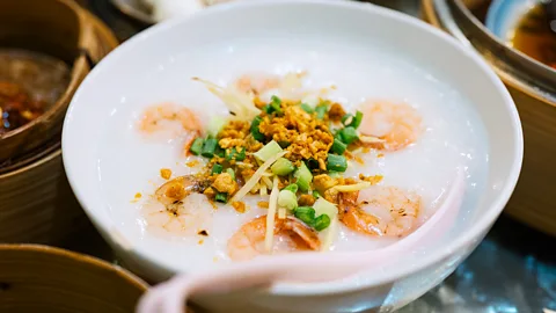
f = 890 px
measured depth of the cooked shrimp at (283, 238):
34.2cm
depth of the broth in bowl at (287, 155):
35.9cm
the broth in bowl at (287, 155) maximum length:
16.2cm
